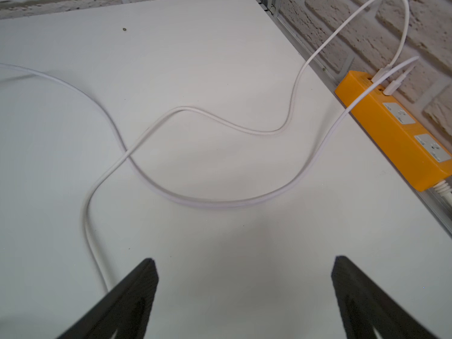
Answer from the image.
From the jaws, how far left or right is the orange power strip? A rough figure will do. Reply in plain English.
0.18 meters right to line up with the orange power strip.
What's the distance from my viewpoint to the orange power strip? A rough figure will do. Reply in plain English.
Roughly 0.21 meters.
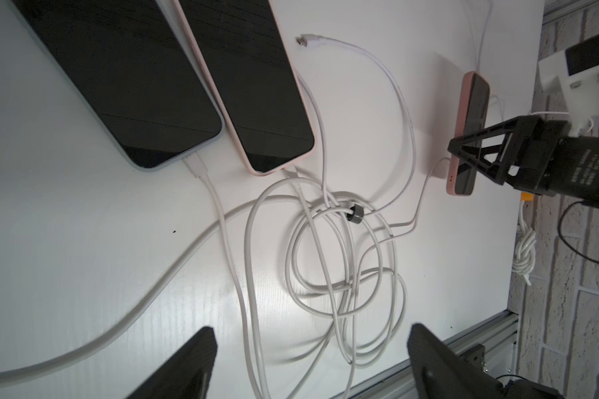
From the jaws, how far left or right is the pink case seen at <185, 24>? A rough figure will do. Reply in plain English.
0.10 meters left to line up with the pink case seen at <185, 24>.
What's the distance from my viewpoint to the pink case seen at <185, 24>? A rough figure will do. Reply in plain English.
Roughly 0.17 meters.
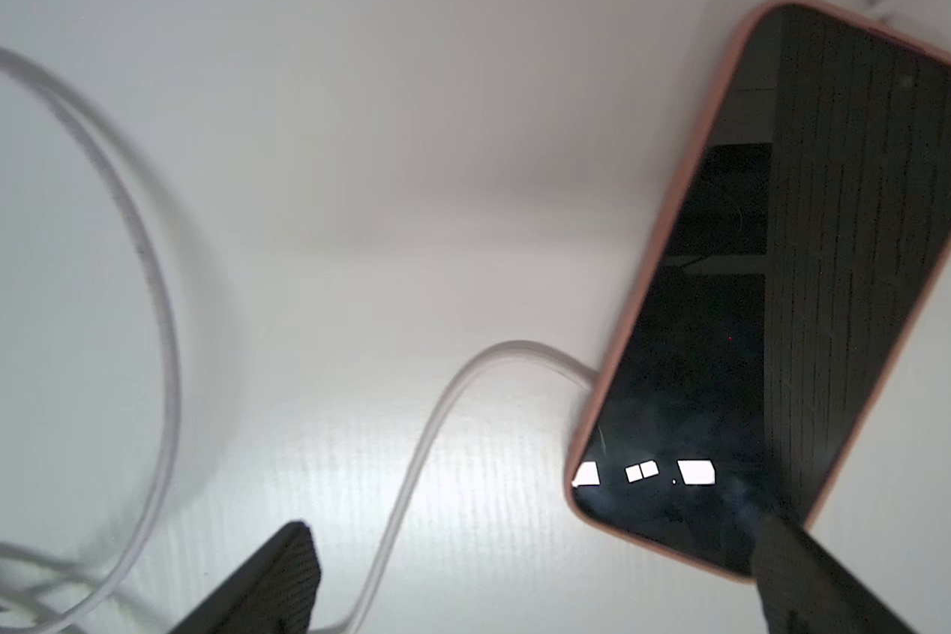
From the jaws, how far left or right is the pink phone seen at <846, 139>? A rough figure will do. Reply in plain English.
0.09 meters right to line up with the pink phone.
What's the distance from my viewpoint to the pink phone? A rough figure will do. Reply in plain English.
Roughly 0.14 meters.
